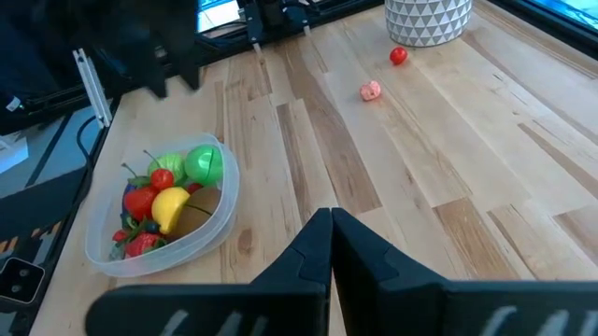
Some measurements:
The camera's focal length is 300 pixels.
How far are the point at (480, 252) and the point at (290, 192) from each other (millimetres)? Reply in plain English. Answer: From the point at (480, 252) to the point at (290, 192) it is 204 millimetres.
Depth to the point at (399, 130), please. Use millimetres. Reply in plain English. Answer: Relative to the camera, the point at (399, 130) sits at a depth of 389 millimetres.
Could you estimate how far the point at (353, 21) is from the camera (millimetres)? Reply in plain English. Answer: In this image, the depth of the point at (353, 21) is roughly 618 millimetres.
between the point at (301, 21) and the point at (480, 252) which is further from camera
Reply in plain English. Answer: Of the point at (301, 21) and the point at (480, 252), the one farther from the camera is the point at (301, 21).
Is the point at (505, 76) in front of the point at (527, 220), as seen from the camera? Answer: No.
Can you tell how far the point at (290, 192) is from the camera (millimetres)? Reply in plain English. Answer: The point at (290, 192) lies at roughly 365 millimetres from the camera.
